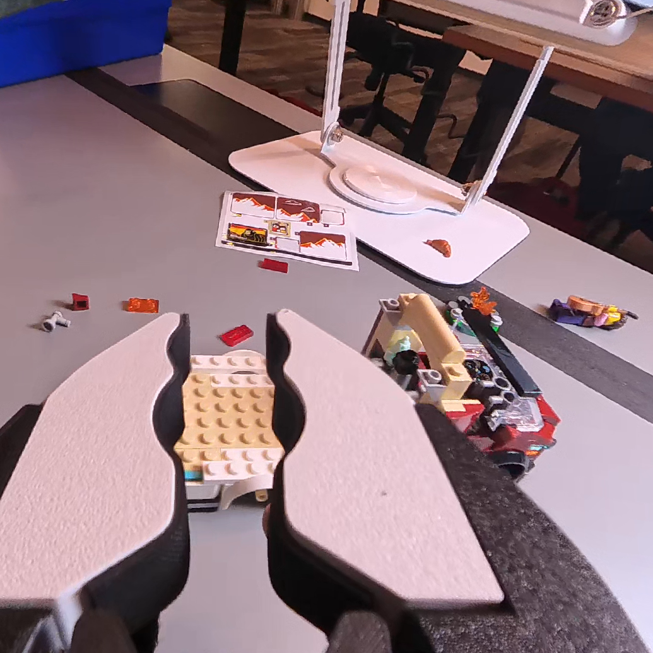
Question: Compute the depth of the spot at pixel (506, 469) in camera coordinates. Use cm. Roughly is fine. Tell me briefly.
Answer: 24cm from the camera.

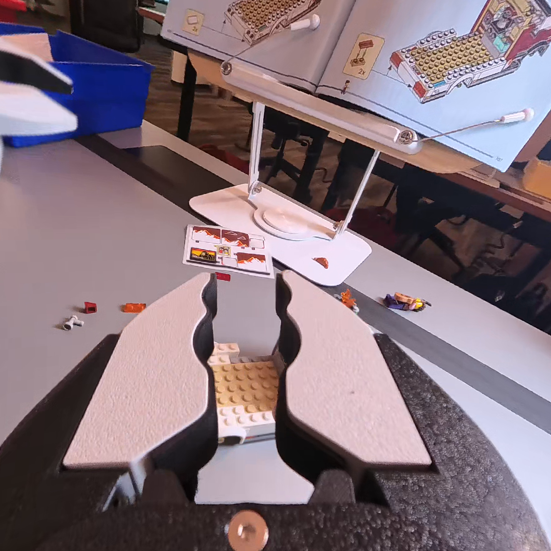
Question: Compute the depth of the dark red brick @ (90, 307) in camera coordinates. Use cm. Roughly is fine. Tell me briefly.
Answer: 24cm from the camera.

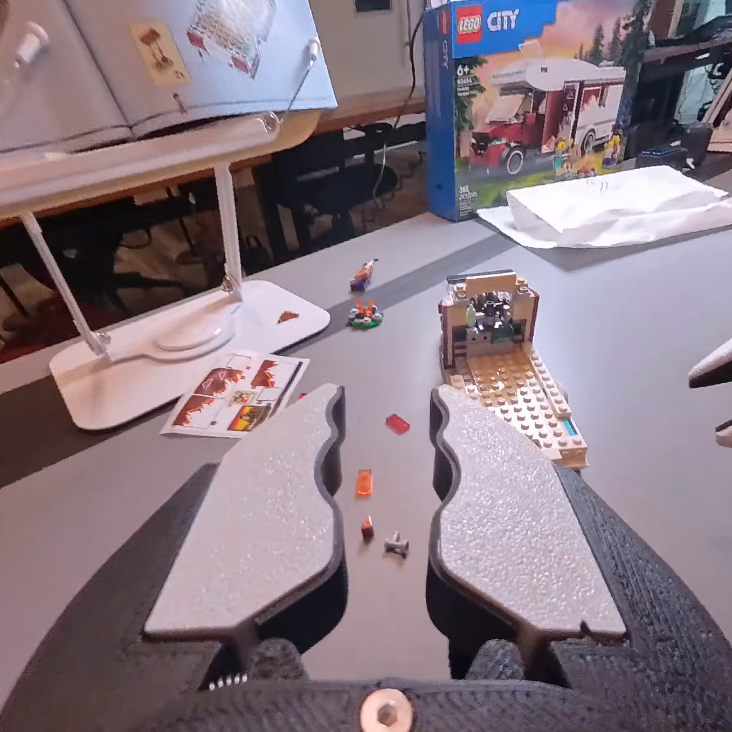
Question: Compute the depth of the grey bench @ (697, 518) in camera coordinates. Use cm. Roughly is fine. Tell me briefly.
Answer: 20cm from the camera.

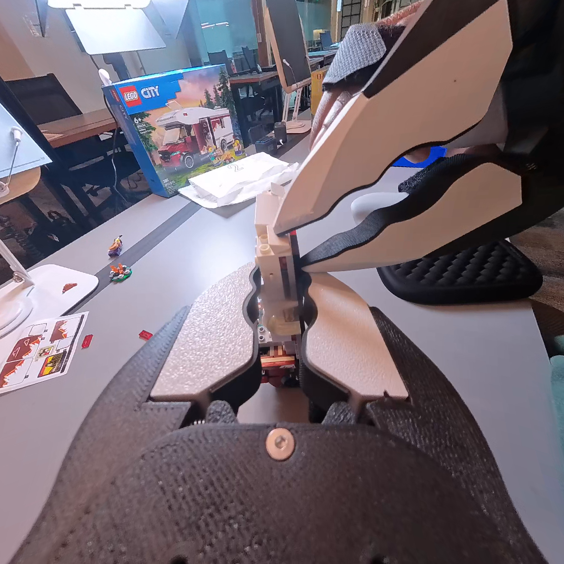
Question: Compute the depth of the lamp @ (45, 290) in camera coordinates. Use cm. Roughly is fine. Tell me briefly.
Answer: 38cm from the camera.

